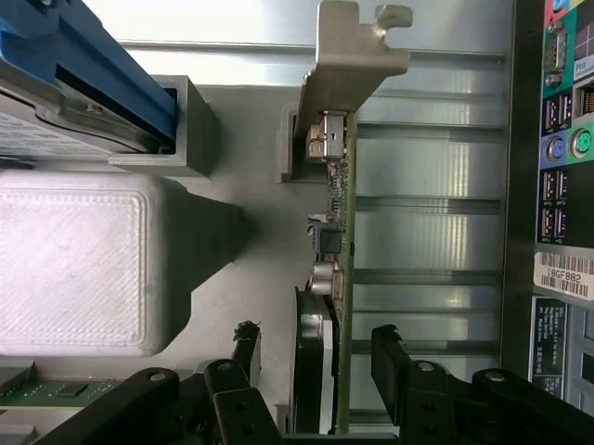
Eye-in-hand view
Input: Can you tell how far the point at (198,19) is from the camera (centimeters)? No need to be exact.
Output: Approx. 20 cm
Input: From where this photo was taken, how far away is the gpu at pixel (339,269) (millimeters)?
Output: Approx. 118 mm
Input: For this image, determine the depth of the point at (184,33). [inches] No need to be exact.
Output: Approx. 8 in
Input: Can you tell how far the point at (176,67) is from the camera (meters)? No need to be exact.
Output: Approx. 0.20 m
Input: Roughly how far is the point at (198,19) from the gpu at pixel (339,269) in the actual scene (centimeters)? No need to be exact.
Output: Approx. 16 cm
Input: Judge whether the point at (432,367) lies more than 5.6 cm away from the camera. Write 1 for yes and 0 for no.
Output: 1
